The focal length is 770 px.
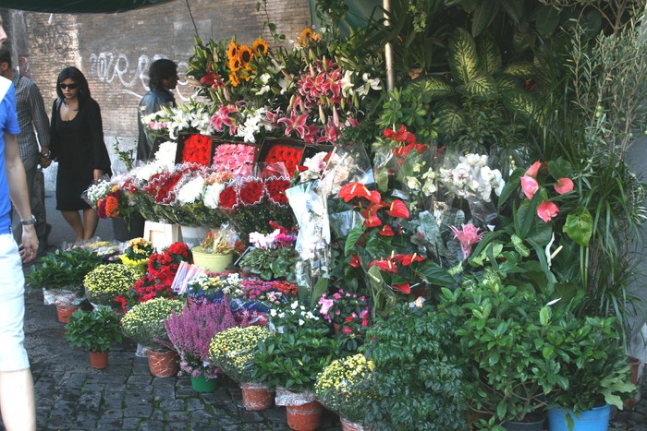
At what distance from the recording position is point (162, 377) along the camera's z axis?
465cm

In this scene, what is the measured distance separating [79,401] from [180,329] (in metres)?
0.75

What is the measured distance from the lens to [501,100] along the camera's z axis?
4.59 meters

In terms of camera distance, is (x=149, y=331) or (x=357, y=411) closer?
(x=357, y=411)

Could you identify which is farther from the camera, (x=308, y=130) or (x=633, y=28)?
(x=308, y=130)

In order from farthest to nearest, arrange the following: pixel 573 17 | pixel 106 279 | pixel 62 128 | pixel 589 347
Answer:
pixel 62 128 → pixel 106 279 → pixel 573 17 → pixel 589 347

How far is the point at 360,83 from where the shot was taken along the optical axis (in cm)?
526

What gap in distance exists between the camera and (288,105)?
19.1ft

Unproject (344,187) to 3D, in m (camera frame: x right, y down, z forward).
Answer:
(0.11, -0.14, 4.00)

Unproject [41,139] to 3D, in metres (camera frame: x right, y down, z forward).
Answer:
(-2.69, -0.72, 7.30)

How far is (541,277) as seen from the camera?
12.1 ft

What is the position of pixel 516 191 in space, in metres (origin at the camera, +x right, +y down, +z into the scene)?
(0.99, -0.12, 3.95)

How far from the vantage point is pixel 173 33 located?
11906 millimetres

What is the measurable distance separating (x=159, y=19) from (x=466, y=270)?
940cm

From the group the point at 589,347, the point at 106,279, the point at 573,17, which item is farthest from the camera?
the point at 106,279

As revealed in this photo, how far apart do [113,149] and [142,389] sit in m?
9.33

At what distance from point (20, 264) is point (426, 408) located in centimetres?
178

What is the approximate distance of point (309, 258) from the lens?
4297mm

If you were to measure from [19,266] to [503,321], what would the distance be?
2.04 metres

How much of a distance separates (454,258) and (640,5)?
1566mm

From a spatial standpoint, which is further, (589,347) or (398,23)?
(398,23)

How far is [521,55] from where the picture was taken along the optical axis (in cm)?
480

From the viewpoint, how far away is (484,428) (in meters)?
3.39
